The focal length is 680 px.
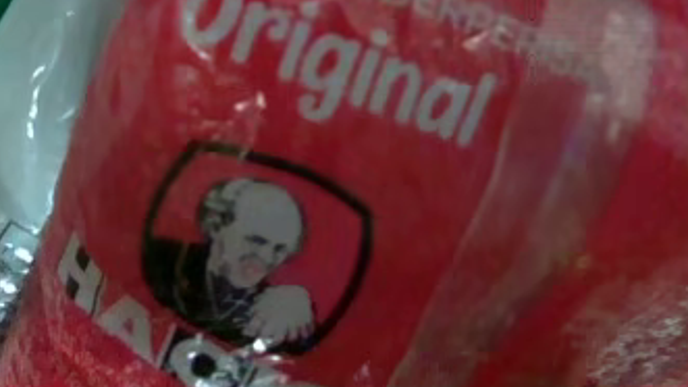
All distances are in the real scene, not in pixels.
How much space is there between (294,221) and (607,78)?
0.038 meters

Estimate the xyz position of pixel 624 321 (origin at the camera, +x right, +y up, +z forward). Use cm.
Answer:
(3.5, -1.6, 9.1)

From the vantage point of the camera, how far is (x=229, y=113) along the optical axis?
0.201 ft

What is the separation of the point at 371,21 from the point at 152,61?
0.067 ft

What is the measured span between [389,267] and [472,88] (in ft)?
0.064

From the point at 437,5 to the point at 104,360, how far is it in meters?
0.049

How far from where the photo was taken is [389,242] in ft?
0.224

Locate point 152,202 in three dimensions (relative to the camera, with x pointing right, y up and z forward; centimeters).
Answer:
(-1.8, -0.1, 6.3)

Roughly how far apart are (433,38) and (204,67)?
0.072 ft

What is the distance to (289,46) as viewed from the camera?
61 millimetres

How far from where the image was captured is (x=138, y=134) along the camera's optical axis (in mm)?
62

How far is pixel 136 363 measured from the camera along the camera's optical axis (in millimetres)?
67

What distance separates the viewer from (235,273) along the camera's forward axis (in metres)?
0.065

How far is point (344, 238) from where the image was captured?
0.067m

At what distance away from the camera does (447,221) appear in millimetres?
70

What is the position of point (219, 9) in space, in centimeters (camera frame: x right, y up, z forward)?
(-1.1, 1.7, 6.0)

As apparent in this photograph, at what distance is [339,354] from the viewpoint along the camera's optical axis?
0.071 metres

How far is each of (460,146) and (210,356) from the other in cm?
3.3
